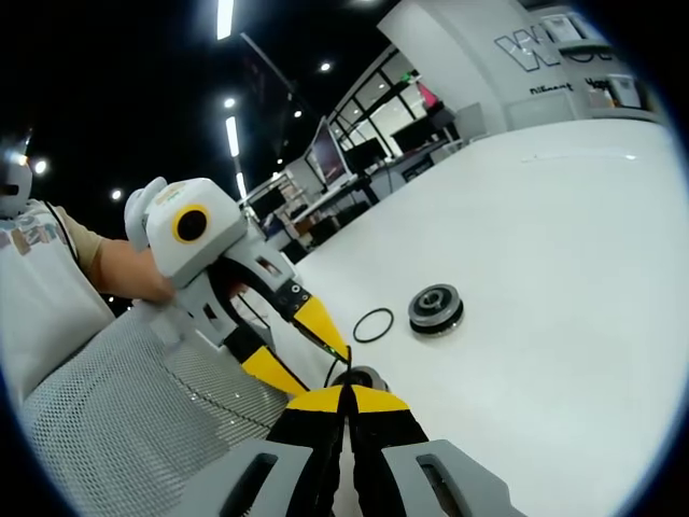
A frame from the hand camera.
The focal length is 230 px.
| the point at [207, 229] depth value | 13.3 cm |
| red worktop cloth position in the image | can't see any red worktop cloth |
